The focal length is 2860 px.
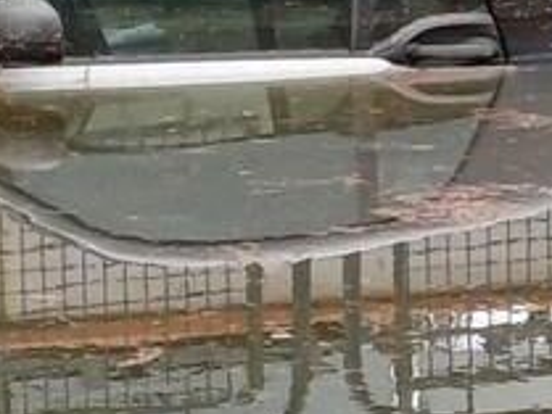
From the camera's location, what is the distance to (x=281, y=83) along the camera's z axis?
951 centimetres

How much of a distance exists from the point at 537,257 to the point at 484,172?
0.89m

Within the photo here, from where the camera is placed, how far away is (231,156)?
28.1ft

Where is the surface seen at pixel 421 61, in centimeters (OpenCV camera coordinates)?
(49, -49, 970)

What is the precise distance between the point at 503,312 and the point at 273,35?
271cm

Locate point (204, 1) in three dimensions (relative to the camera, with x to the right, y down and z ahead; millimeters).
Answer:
(-238, -686, 9514)

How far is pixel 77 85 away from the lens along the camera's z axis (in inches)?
368

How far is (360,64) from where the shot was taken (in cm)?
963

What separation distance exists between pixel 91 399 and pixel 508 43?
3.79 m

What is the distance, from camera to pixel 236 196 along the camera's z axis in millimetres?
8086

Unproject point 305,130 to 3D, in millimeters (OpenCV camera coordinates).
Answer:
(91, -240, 8960)

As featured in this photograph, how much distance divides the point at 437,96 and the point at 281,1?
63 cm

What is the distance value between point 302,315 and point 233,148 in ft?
5.71

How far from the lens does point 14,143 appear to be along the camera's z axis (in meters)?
8.77

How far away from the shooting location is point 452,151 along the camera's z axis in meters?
8.71

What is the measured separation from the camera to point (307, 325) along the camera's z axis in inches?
273

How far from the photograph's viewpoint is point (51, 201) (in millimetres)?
7993

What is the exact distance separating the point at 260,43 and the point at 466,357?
3.00 metres
